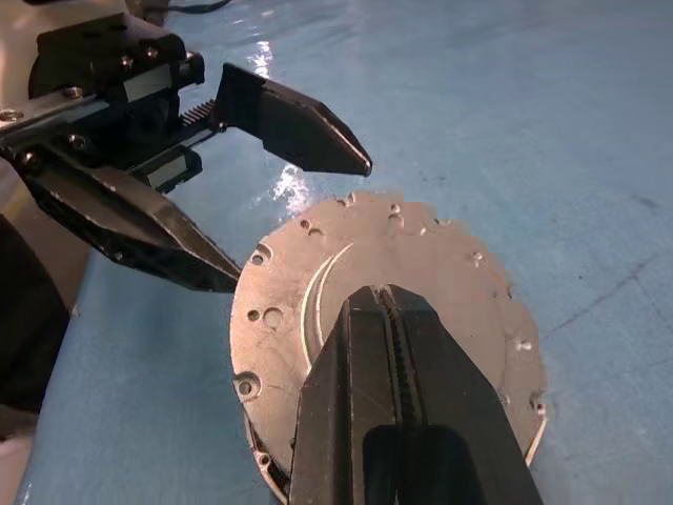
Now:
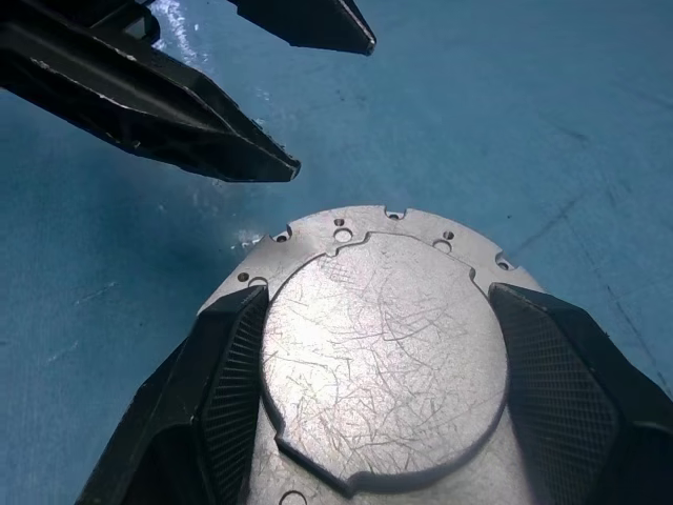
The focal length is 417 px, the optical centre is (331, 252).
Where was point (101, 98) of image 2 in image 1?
moved
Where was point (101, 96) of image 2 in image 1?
moved
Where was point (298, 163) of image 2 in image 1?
moved
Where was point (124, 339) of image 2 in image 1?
hidden
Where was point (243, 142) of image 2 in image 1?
on the gripper
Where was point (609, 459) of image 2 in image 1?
on the gripper
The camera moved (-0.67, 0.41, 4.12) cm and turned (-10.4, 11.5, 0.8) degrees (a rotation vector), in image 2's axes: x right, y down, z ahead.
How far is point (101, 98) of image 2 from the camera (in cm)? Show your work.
Same point in image 1: it moved, so can't triangulate
Depth ≈ 8.2 cm
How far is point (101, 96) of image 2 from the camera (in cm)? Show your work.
Same point in image 1: it moved, so can't triangulate
Depth ≈ 8.2 cm
